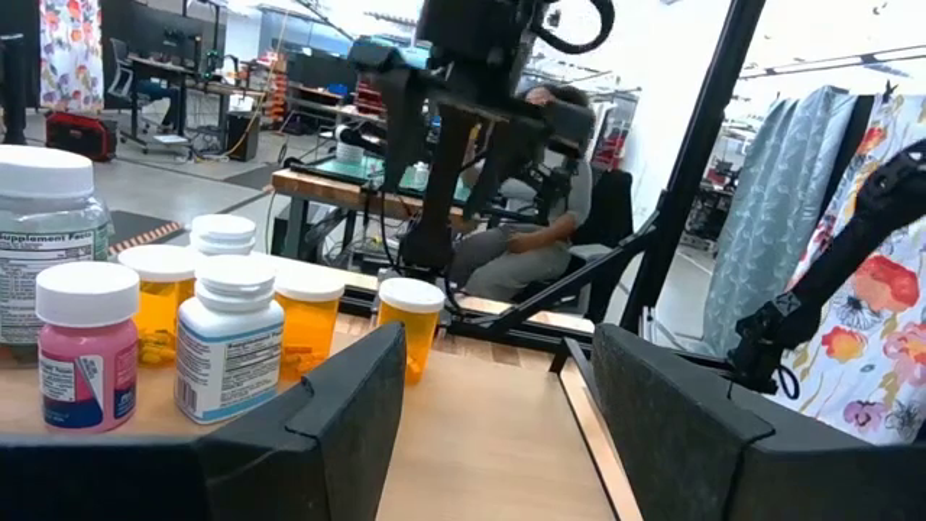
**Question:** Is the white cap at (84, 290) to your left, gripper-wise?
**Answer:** Yep

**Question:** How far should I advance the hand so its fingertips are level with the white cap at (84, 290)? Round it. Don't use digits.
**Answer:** Ten centimetres

